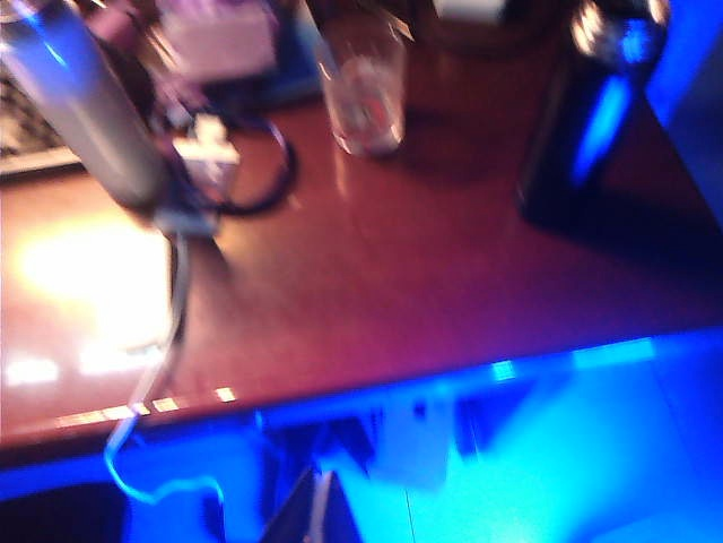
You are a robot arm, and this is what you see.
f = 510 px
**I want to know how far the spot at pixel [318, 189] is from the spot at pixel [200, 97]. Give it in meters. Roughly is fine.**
Straight line: 0.17 meters.

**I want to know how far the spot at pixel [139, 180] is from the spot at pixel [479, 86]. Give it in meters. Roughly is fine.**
Straight line: 0.36 meters.

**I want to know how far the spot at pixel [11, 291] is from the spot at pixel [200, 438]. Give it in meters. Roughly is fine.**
Straight line: 0.22 meters.

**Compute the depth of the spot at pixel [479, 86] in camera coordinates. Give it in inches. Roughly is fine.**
The depth is 22 inches.

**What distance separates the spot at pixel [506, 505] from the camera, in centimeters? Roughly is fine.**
Approximately 117 centimeters.

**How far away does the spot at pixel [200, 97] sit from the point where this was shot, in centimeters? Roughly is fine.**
55 centimeters.

